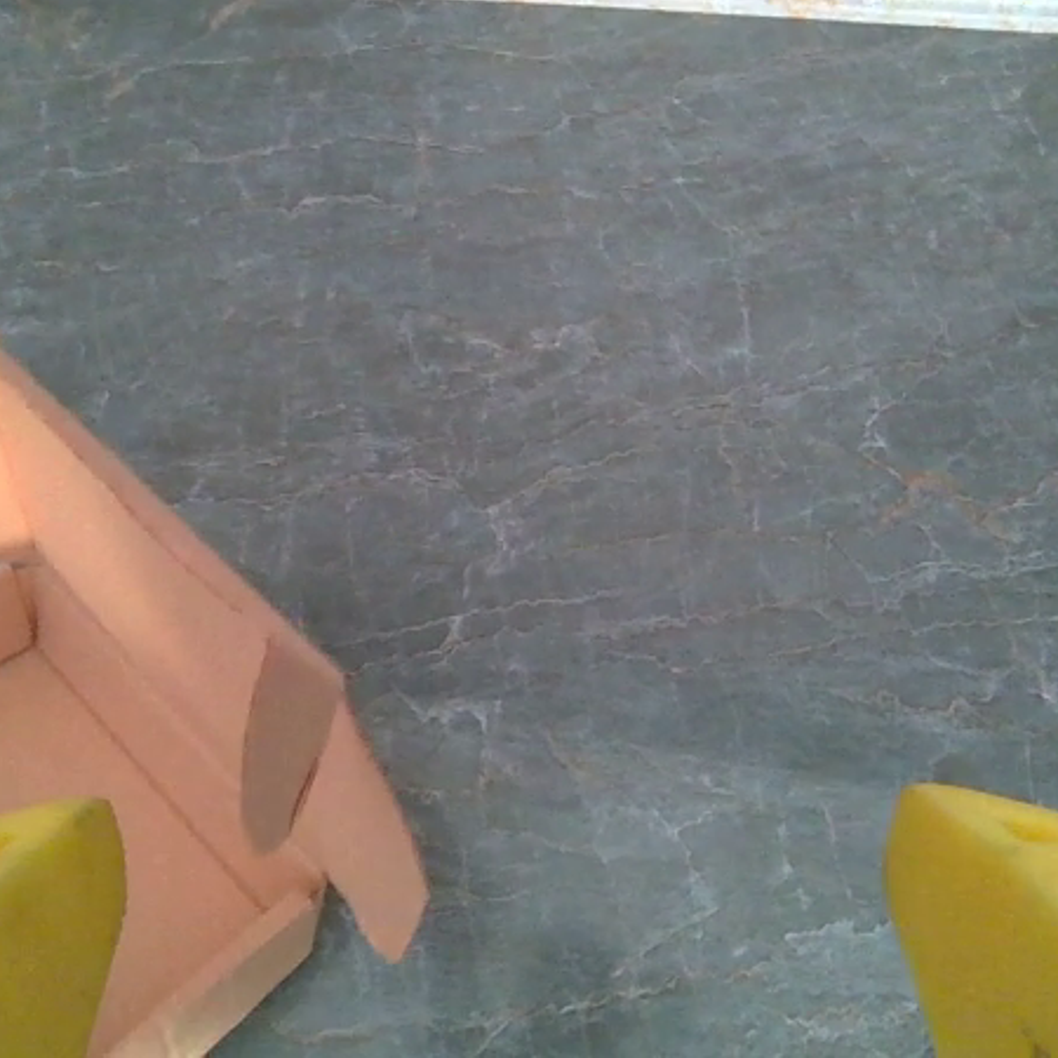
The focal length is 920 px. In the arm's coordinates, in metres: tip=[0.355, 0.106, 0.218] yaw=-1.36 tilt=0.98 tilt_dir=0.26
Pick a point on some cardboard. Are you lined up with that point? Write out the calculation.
Cardboard: pixel (106, 664)
Going straight down, the gripper lands at: (553, 951)
Offset right in the image ≈ -0.138 m
Offset up in the image ≈ 0.081 m
Image right, in the arm's axes = (cos(yaw), sin(yaw)) = (cos(-1.36), sin(-1.36)) = (0.209, -0.978)
Image up, in the arm's axes = (-sin(yaw), cos(yaw)) = (0.978, 0.209)
Move = offset right × image right + offset up × image up = -0.138 × (0.209, -0.978) + 0.081 × (0.978, 0.209) = (0.050, 0.152) m
Target = tip + move = (0.355, 0.106) + (0.050, 0.152) = (0.405, 0.258) m
Distance to move = √(0.050² + 0.152²) = 0.160 m
Lined up (within 0.02 m)? 0.160 ≥ 0.02, so no
